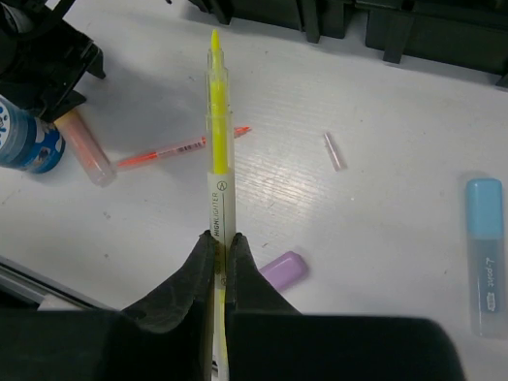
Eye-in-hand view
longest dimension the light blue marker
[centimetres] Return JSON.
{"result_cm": 11.9}
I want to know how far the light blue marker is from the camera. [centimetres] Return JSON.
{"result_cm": 27.7}
